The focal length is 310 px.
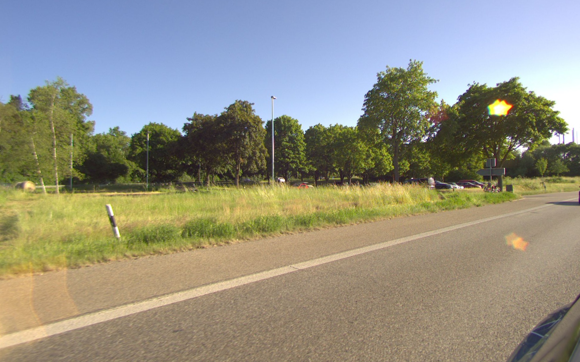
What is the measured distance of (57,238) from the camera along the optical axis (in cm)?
718

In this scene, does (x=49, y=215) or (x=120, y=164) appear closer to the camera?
(x=49, y=215)

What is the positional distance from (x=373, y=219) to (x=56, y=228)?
32.0 ft

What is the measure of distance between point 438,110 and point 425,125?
2.11 m

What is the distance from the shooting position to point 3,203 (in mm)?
19351

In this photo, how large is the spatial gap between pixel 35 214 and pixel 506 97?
132 feet

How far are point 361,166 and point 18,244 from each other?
57673 mm

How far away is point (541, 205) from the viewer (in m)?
17.9

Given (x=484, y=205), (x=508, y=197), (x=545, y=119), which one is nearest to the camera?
(x=484, y=205)

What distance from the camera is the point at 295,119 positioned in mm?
72931

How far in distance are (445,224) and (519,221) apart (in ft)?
9.24

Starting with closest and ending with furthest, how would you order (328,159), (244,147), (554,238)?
(554,238), (244,147), (328,159)

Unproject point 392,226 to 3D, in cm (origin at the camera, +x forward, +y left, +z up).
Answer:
(983, -318, -137)

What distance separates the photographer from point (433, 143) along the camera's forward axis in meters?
36.2

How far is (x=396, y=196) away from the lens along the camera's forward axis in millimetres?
17919

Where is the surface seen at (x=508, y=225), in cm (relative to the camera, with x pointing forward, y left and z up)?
(1018, -705, -136)

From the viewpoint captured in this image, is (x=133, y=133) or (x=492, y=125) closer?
(x=492, y=125)

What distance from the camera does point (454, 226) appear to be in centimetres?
987

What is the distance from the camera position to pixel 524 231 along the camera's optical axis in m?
9.01

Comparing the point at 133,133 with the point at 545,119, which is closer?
the point at 545,119

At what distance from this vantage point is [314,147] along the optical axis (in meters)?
60.1

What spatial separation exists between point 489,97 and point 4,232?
40.8 m

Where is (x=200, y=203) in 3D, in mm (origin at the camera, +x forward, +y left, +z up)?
(14544, 4154, -1001)
